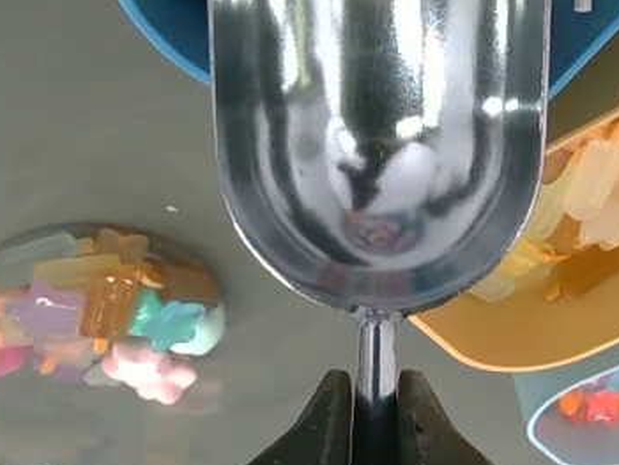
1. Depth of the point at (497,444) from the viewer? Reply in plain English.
It's 38.1 centimeters away.
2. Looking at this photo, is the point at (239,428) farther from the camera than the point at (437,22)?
yes
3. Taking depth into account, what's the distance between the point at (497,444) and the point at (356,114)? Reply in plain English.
The distance is about 32.6 centimeters.
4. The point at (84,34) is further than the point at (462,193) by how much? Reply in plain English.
Close to 8.0 centimeters.
